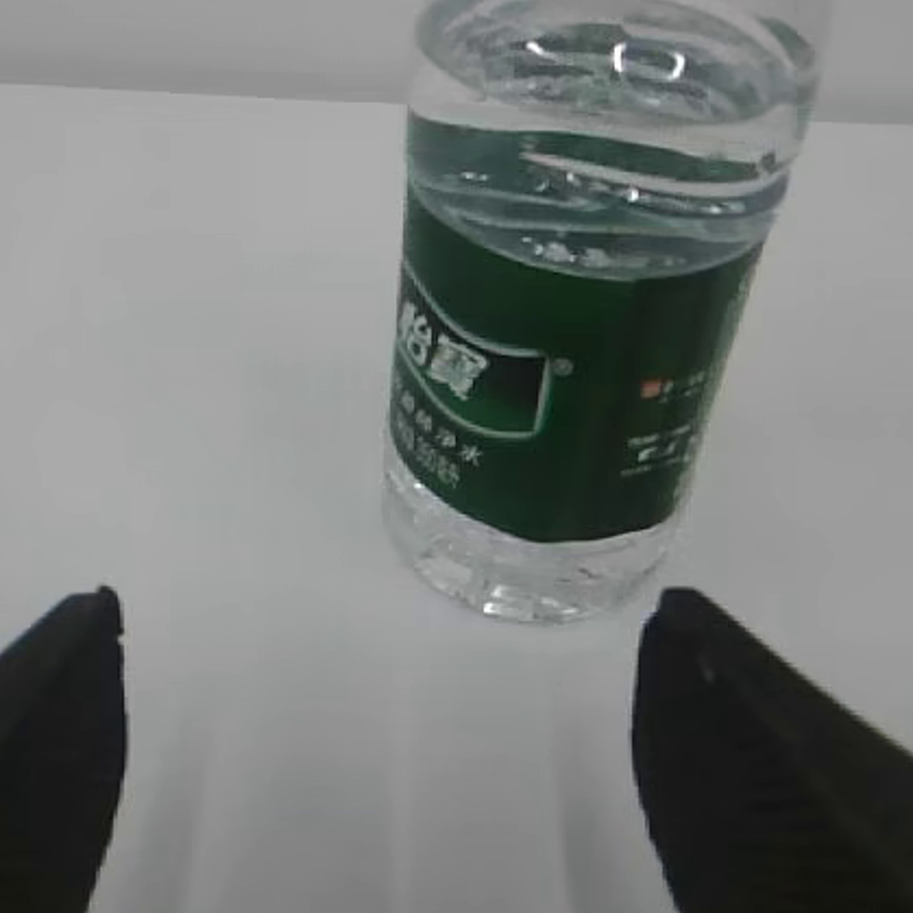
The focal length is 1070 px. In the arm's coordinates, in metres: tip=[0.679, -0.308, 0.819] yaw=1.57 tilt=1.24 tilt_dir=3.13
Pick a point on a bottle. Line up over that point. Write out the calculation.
Bottle: at (613, 88)
Where the gripper would land: (354, 879)
Offset right in the picture ≈ 0.032 m
Offset up in the picture ≈ 0.063 m
Picture right, in the arm's axes = (cos(yaw), sin(yaw)) = (cos(1.57), sin(1.57)) = (0.001, 1.000)
Picture up, in the arm's axes = (-sin(yaw), cos(yaw)) = (-1.000, 0.001)
Move = offset right × picture right + offset up × picture up = 0.032 × (0.001, 1.000) + 0.063 × (-1.000, 0.001) = (-0.063, 0.032) m
Goal = tip + move = (0.679, -0.308) + (-0.063, 0.032) = (0.616, -0.276) m
Distance to move = √((-0.063)² + 0.032²) = 0.071 m
Already lined up (within 0.02 m)? 0.071 ≥ 0.02, so no
